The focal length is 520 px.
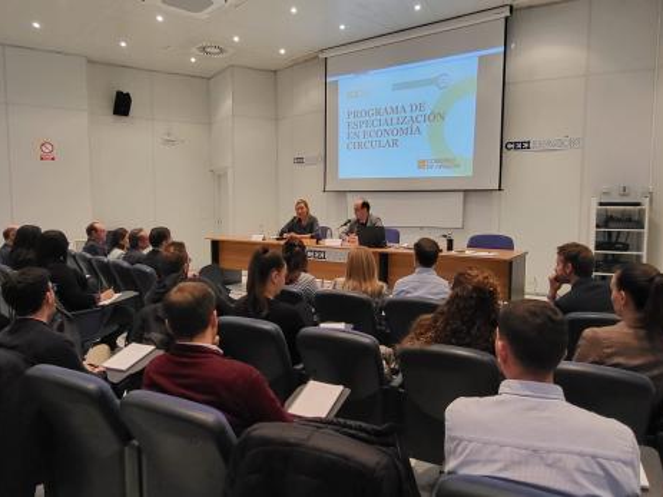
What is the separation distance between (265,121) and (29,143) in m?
4.33

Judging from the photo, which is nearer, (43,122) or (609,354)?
(609,354)

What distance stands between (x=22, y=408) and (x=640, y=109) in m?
7.28

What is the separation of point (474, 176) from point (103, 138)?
7.09 m

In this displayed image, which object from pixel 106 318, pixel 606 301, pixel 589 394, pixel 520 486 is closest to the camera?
pixel 520 486

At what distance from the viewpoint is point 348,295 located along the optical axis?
3.53 meters

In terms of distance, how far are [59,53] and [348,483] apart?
10.3 metres

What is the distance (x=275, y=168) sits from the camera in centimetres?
1097

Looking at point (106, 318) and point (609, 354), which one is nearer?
point (609, 354)

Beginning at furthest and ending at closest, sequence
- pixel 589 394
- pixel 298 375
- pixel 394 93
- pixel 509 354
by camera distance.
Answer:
pixel 394 93 > pixel 298 375 > pixel 589 394 > pixel 509 354

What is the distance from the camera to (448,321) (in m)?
2.41

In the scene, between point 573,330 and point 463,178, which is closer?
point 573,330

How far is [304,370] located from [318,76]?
8.14 metres

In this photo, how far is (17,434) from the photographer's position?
1871mm

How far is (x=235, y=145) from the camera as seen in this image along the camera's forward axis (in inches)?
410

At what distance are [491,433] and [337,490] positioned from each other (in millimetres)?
407

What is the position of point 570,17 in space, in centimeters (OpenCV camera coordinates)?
(319, -308, 691)

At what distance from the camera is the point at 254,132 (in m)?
10.6

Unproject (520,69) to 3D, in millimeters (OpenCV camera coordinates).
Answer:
(2678, -2536, 7337)

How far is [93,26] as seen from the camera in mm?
7922

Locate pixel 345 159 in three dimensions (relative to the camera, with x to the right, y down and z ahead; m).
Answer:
(0.26, -1.59, 9.29)

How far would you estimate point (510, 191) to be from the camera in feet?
24.8

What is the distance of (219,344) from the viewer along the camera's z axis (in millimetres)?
2723
